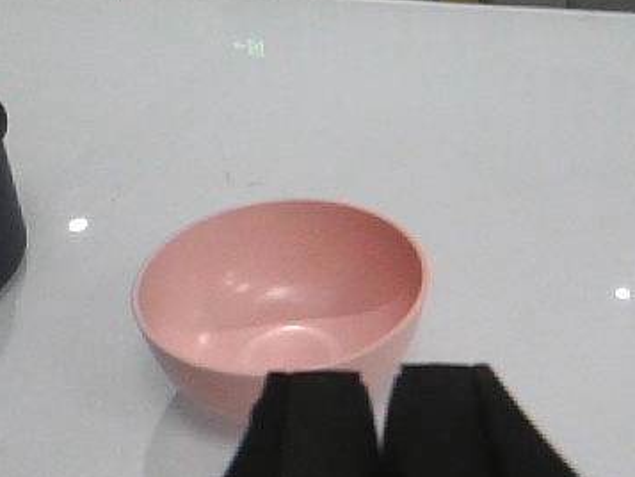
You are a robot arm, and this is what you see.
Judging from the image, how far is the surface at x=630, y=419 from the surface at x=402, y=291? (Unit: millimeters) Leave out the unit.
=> 119
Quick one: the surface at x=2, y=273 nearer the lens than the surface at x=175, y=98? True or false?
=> True
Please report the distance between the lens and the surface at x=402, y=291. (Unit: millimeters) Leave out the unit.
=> 425
